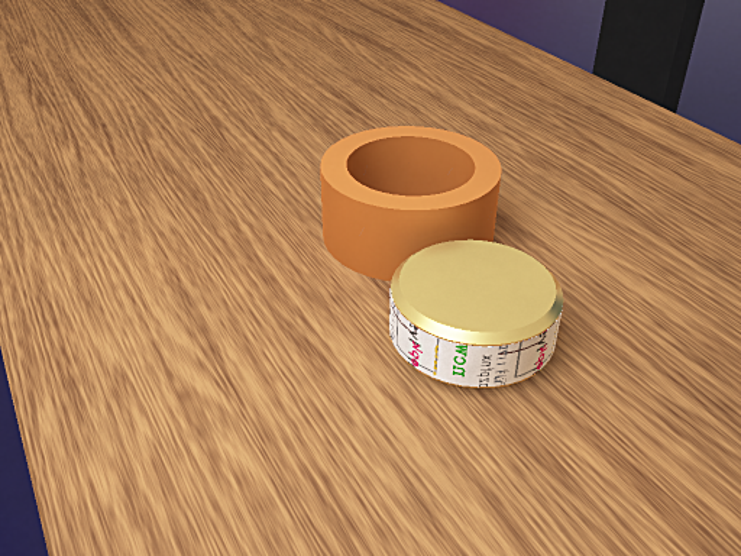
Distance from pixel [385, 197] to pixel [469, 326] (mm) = 103
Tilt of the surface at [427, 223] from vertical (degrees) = 0
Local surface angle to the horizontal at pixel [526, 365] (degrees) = 90
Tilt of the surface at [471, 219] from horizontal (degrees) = 90
